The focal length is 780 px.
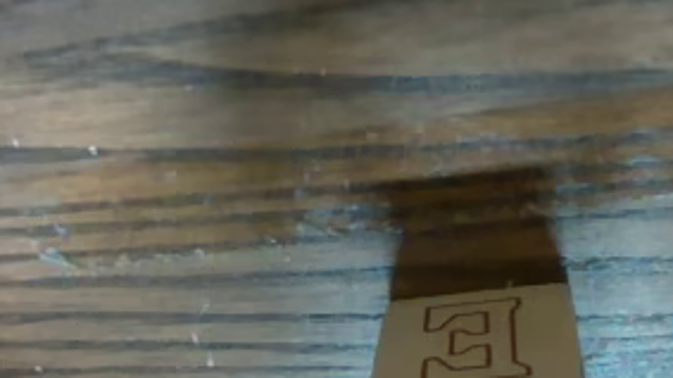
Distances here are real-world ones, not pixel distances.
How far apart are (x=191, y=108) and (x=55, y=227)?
1.28 inches

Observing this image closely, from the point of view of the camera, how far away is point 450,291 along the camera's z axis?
12.6 cm

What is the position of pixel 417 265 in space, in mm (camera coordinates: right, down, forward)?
(13, 12, 126)

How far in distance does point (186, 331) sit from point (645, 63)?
8.8 cm

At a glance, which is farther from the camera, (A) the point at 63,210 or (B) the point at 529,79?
(A) the point at 63,210

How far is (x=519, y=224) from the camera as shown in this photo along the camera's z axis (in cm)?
11.9

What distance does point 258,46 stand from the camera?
116 mm

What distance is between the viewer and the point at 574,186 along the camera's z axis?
115 mm

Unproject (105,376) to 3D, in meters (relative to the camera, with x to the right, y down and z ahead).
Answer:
(-0.041, 0.034, 0.146)

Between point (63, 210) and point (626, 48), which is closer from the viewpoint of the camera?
point (626, 48)

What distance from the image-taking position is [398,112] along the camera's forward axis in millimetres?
116

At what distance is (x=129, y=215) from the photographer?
131 millimetres

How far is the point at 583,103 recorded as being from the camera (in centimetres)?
11.0

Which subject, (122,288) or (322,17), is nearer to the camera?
(322,17)

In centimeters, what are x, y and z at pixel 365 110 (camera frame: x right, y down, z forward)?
(0.5, -1.1, 11.7)

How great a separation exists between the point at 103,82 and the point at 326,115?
0.033 metres

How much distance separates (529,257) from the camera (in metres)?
0.121

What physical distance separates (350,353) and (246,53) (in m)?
0.053

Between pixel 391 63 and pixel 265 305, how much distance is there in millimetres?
47

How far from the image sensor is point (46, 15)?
12.0 centimetres
